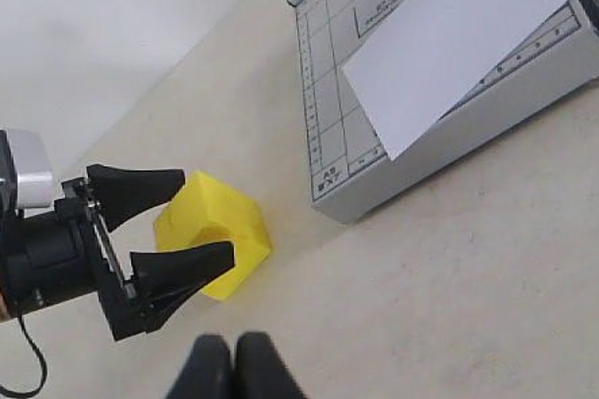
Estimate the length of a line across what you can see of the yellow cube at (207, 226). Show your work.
Actual span ≈ 8.1 cm
Edges: (176, 197), (254, 270)
Span in pixels = √((254 − 176)² + (270 − 197)²) = 107 px
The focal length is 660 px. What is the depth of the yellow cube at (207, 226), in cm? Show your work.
Depth = focal length × actual span ÷ span in pixels = 660 × 8.1 ÷ 107 = 50.0 cm
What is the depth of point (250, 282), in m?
0.499
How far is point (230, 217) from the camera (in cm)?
48.2
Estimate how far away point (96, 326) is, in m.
0.678
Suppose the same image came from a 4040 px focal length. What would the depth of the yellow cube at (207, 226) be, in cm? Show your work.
Depth = focal length × actual span ÷ span in pixels = 4040 × 8.1 ÷ 107 = 305.8 cm
